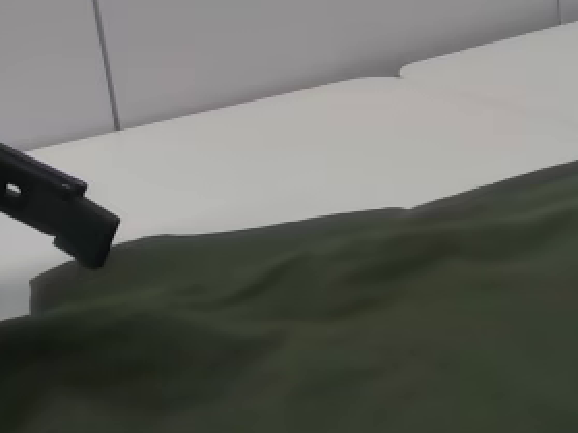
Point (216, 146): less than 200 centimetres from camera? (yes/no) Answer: Yes
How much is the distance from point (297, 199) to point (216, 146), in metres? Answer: 0.138 metres
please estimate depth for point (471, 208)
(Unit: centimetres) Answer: 59.3 centimetres
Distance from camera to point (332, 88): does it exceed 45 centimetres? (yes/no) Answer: Yes
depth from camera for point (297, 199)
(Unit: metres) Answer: 0.664 metres
